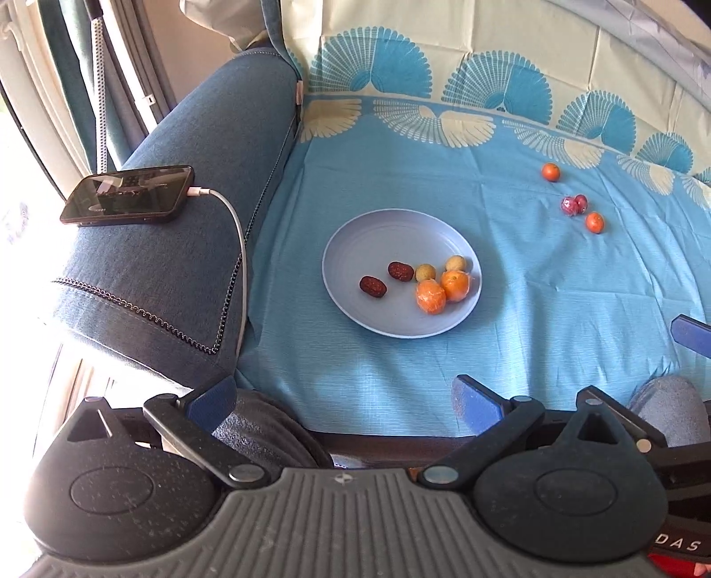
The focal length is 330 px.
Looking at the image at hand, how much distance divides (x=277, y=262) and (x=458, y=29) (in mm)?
604

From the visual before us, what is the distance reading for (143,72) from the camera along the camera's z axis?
64.2 cm

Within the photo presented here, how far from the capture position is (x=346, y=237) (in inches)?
16.96

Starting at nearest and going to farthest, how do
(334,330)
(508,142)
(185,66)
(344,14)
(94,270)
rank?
(94,270) < (334,330) < (344,14) < (508,142) < (185,66)

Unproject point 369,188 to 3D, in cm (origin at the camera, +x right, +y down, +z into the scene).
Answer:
(3.6, -17.4, 51.0)

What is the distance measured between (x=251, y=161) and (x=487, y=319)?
1.227ft

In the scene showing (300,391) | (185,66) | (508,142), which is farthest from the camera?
(185,66)

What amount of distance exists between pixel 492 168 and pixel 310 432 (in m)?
0.535

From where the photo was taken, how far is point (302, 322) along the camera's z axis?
0.376 metres

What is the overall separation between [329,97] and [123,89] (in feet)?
1.780

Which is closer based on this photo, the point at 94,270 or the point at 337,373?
the point at 94,270

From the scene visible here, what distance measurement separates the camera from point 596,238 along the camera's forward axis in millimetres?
448

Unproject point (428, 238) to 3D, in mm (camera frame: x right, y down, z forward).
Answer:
(112, -81, 440)

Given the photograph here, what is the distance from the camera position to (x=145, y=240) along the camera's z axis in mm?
267

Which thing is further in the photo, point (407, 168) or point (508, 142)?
point (508, 142)

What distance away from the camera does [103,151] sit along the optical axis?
1.726 ft

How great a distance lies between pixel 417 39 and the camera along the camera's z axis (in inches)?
20.39

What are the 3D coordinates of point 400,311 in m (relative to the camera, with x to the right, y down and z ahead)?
(0.063, 0.016, 0.385)

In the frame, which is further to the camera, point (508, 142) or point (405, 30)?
point (508, 142)

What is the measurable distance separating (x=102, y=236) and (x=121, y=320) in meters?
0.100

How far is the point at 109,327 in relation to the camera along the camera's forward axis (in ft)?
0.725

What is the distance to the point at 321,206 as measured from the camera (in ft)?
1.574

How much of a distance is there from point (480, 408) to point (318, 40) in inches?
27.92
